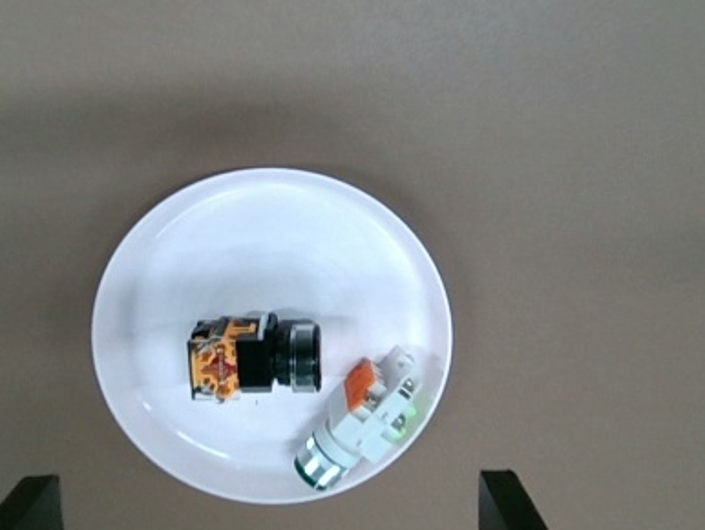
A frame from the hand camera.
<question>How far away does pixel (420, 170) sit from the point where this was shot, in centimeters? Answer in a sentence.</question>
<answer>The camera is 36.3 cm from pixel (420, 170).</answer>
<question>Quick check: how far is pixel (50, 251) from pixel (667, 70), in centimeters? Tell me briefly.</question>
<answer>About 32.9 cm.</answer>
<question>How far off is pixel (72, 494) from whoever took this picture, in centimeters? Tell me briefly.</question>
<answer>40.3 cm, roughly.</answer>
<question>If I'm looking through this camera, how far away is pixel (667, 70), in centimeters? Tell me briefly.</question>
<answer>35.6 cm, roughly.</answer>
<question>Give me the depth of pixel (647, 214). [centimeters] Answer in a sentence.</question>
<answer>Pixel (647, 214) sits about 37.7 cm away.</answer>
<question>How much distance separates the camera from pixel (50, 251), in centimeters? Tell me briefly.</question>
<answer>Roughly 36.2 cm from the viewpoint.</answer>
<question>Estimate the camera's range to pixel (132, 329). [centimeters] Answer in a sentence.</question>
<answer>I'd say 37.2 cm.</answer>
<question>Along the viewing direction, how far away is pixel (240, 348), in centimeters? Answer in a sentence.</question>
<answer>It's 35.0 cm away.</answer>
